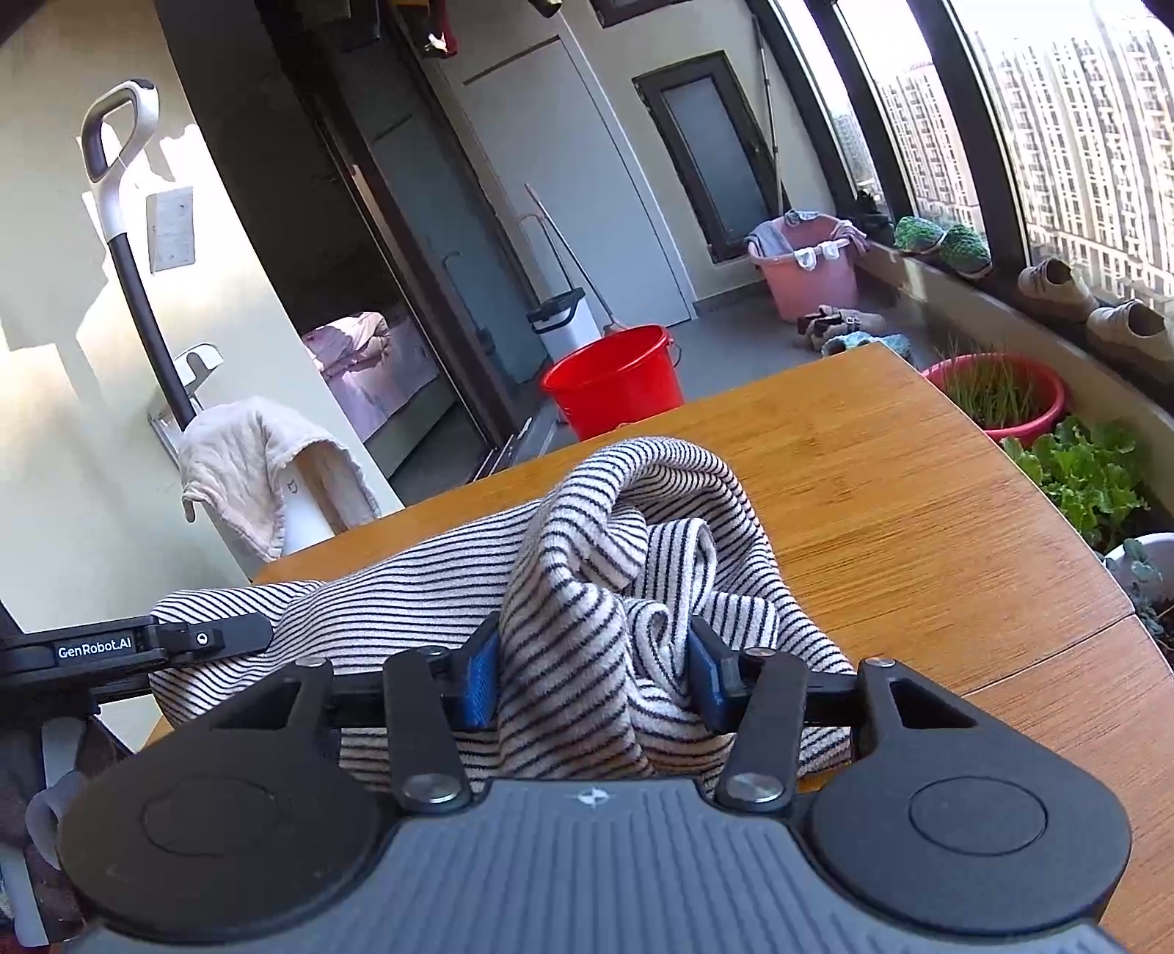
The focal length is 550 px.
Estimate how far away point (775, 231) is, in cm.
195.5
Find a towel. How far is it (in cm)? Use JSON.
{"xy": [238, 448], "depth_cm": 48.5}
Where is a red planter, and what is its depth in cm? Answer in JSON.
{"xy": [1049, 389], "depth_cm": 75.3}
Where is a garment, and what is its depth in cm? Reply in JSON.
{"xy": [605, 607], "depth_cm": 11.0}
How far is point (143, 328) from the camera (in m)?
0.45
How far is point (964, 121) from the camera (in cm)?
76.9
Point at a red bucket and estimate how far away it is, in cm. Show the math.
Location: (621, 379)
Edges: (556, 401), (671, 361)
Apparent size = √((671 - 556)² + (401 - 361)²) = 122 px
Physical size ≈ 28.3 cm
Distance from the camera = focal length · physical size / apparent size = 550 · 28.3 / 122 = 127.6 cm
